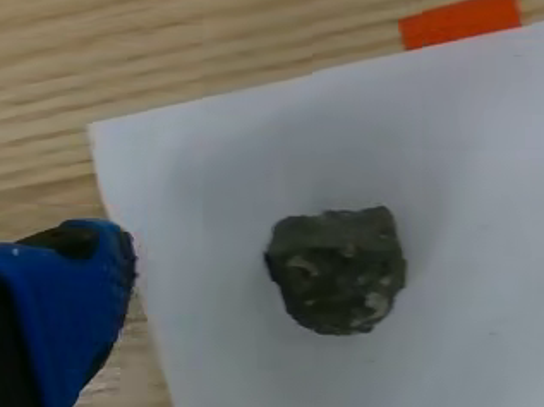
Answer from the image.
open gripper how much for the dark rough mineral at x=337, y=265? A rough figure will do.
2 cm
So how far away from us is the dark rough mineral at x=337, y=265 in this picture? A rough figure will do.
11 cm
